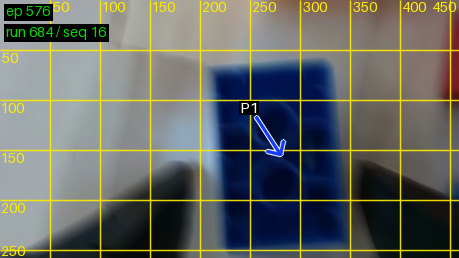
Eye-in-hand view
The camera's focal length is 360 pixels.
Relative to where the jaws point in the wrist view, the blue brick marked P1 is 1.2 cm up.
